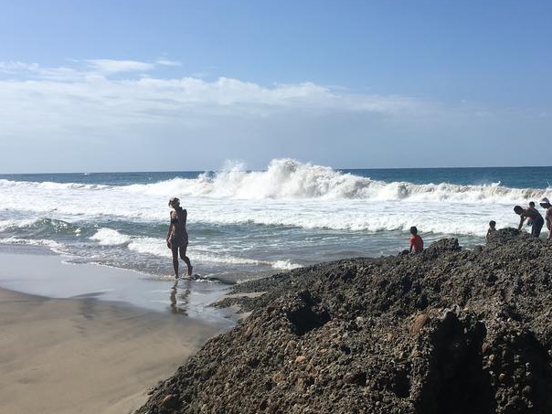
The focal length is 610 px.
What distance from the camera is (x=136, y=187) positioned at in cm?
5697

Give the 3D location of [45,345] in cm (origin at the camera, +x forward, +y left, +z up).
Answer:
(704, 252, -152)

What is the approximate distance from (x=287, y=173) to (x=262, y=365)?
36.0 meters

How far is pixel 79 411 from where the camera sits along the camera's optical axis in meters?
5.07

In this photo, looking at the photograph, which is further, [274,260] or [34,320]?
[274,260]

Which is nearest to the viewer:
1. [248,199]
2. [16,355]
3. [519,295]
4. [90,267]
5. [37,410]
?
[519,295]

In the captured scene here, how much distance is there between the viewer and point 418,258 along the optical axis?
671cm

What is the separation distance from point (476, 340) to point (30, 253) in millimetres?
14394

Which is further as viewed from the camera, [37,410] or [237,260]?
[237,260]

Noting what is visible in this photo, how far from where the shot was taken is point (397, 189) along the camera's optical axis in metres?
35.2

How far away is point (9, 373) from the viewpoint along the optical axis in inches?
241

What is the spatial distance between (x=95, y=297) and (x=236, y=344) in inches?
243

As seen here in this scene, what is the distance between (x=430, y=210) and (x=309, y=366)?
2281 centimetres

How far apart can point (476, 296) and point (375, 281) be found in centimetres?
106

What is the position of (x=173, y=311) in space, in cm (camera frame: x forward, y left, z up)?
(881, 143, -147)

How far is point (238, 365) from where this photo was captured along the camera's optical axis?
3800 mm

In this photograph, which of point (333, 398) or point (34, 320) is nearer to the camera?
point (333, 398)

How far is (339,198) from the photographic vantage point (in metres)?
35.1

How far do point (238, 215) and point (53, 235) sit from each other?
7.38 m

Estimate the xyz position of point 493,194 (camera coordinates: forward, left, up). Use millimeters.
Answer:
(32501, -12049, 685)

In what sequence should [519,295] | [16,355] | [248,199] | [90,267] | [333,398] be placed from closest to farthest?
[333,398] → [519,295] → [16,355] → [90,267] → [248,199]

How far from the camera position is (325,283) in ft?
20.2

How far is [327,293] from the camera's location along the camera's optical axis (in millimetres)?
5877
